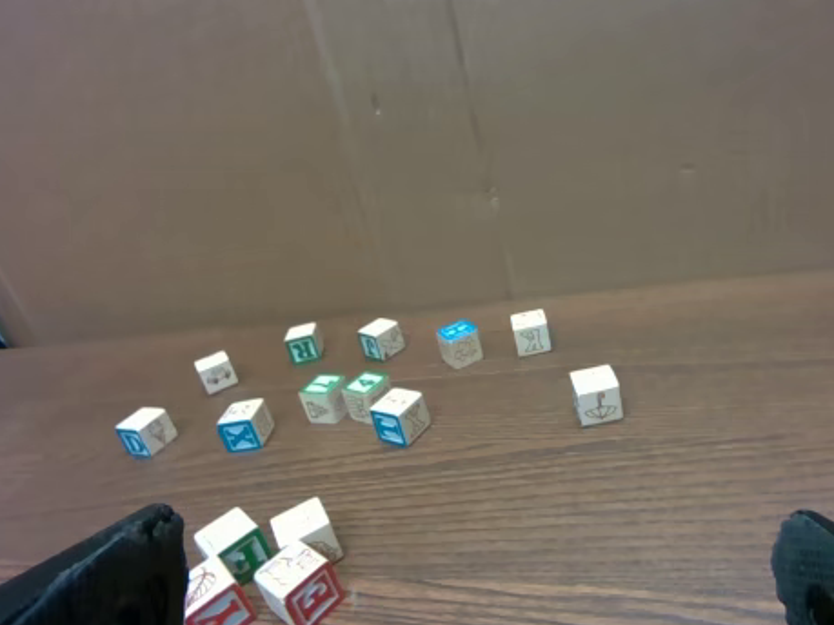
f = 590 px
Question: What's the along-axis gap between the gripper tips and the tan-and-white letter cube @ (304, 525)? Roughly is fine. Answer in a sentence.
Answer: The tan-and-white letter cube @ (304, 525) lies ahead of the gripper tips, along the gripper axis, by 191 mm.

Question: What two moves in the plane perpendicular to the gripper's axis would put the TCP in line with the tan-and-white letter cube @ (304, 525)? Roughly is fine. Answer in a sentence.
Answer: It's 113 mm to the left and 180 mm down in the gripper's frame.

